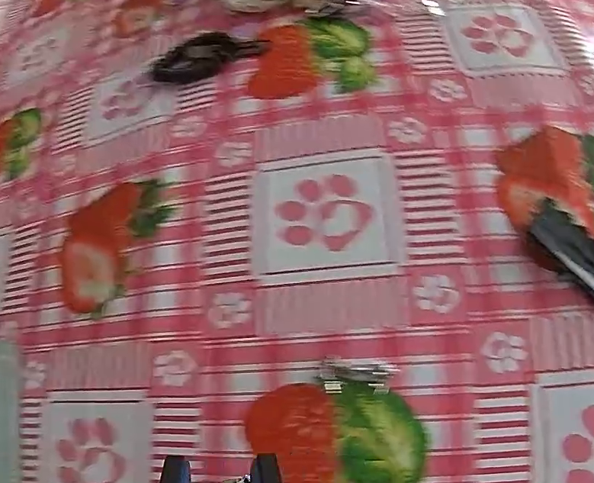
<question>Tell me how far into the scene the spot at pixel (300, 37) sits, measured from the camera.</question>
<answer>301 millimeters</answer>
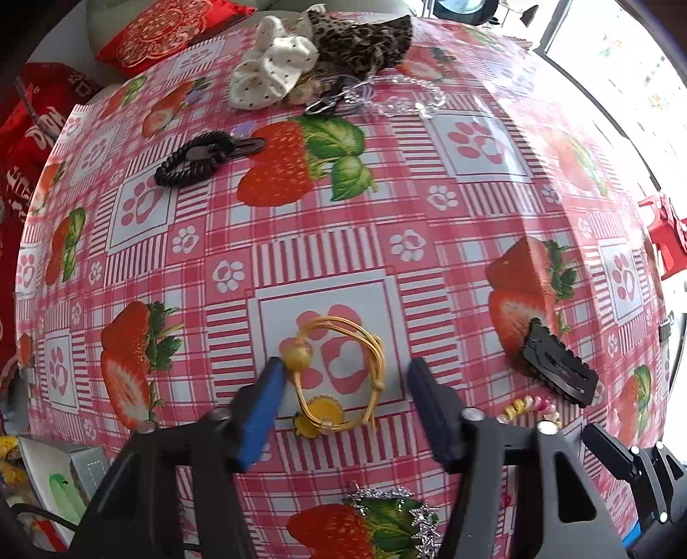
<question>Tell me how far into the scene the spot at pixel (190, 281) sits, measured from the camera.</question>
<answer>133 millimeters</answer>
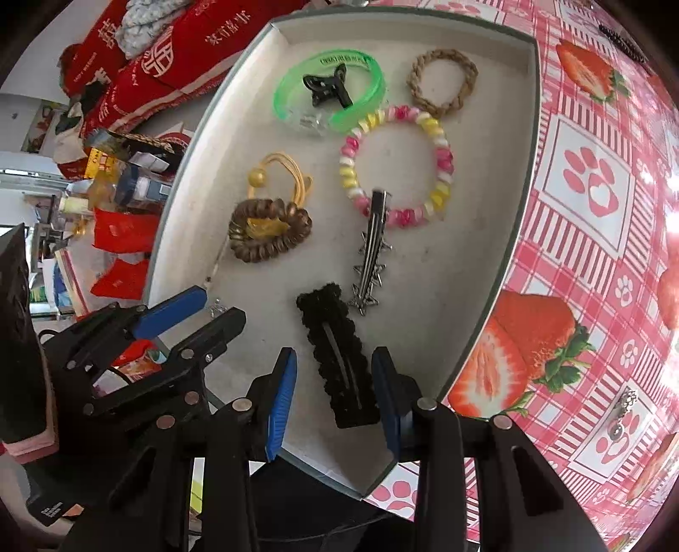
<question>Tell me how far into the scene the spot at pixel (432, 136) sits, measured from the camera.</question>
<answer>114 millimeters</answer>
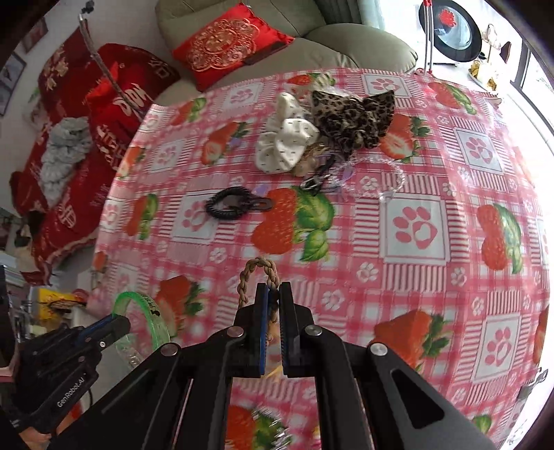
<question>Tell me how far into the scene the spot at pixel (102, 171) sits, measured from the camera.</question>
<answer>766 millimeters</answer>
